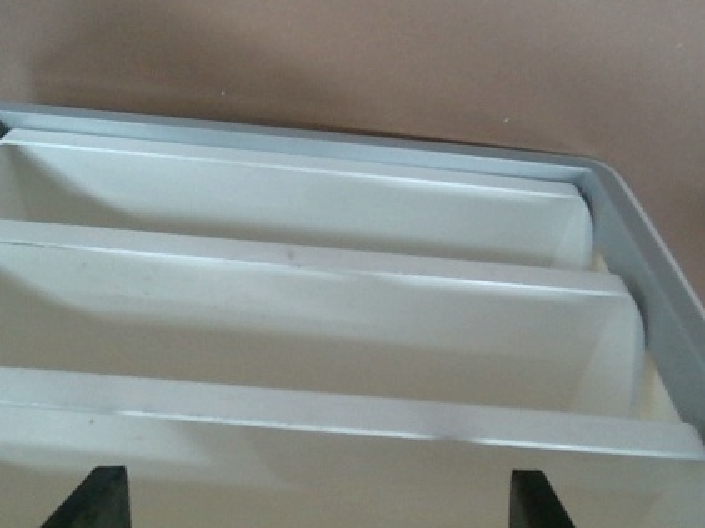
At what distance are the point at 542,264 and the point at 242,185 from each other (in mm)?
136

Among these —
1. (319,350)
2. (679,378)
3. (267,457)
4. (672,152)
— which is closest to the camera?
(267,457)

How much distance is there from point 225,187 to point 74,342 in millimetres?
87

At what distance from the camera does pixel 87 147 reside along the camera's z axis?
0.27m

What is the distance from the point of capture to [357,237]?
0.29 metres

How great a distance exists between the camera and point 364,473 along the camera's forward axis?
0.17m

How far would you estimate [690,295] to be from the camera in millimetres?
216

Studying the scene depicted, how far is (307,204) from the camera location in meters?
0.28

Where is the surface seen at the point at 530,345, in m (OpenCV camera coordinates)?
(0.065, 0.030, 0.236)

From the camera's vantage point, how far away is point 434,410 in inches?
6.85

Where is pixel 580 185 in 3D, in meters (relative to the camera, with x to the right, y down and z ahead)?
(0.100, -0.034, 0.282)

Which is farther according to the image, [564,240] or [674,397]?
[564,240]

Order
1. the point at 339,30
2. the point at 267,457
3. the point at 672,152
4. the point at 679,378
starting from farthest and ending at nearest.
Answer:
the point at 672,152
the point at 339,30
the point at 679,378
the point at 267,457

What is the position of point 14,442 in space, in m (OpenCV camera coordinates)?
(-0.090, 0.048, 0.173)

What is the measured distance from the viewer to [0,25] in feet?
0.89

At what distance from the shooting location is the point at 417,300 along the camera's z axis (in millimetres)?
228

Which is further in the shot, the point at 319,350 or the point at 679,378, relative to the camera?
the point at 319,350

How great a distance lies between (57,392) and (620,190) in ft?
0.73

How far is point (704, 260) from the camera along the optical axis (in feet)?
1.05

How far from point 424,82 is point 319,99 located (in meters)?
0.05

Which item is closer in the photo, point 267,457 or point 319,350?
point 267,457

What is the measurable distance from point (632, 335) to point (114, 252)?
7.05 inches

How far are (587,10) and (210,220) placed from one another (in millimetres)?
178
